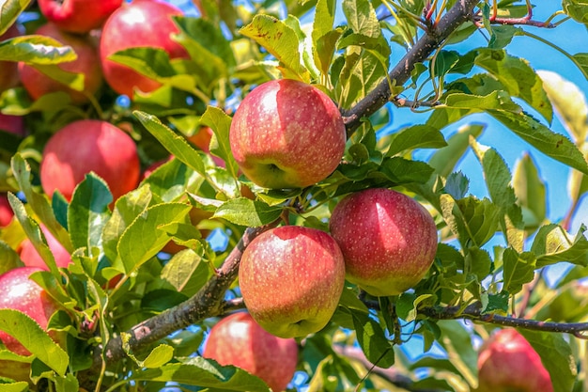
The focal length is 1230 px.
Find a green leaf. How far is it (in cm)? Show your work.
Position in the image: (517, 78)
Edges: (478, 49), (552, 111)
Apparent size = sqrt((552 - 478)^2 + (111 - 49)^2) = 97 px
Physical size: about 6.6 cm
Depth = focal length * physical size / apparent size = 1230 * 6.6 / 97 = 83.7 cm
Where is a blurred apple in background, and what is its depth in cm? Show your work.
Position in the image: (89, 157)
Edges: (41, 160), (138, 156)
Apparent size = sqrt((138 - 41)^2 + (160 - 156)^2) = 97 px
Physical size: about 8.5 cm
Depth = focal length * physical size / apparent size = 1230 * 8.5 / 97 = 107.8 cm
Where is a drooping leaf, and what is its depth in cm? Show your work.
Position in the image: (278, 43)
Edges: (254, 17), (308, 81)
Apparent size = sqrt((308 - 254)^2 + (81 - 17)^2) = 84 px
Physical size: about 5.3 cm
Depth = focal length * physical size / apparent size = 1230 * 5.3 / 84 = 77.6 cm
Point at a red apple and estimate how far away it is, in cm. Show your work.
Position in the image: (287, 134)
Edges: (230, 132), (345, 138)
Apparent size = sqrt((345 - 230)^2 + (138 - 132)^2) = 115 px
Physical size: about 7.2 cm
Depth = focal length * physical size / apparent size = 1230 * 7.2 / 115 = 77.0 cm
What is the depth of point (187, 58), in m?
1.136
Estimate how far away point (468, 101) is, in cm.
76.7
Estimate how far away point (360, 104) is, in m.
0.804
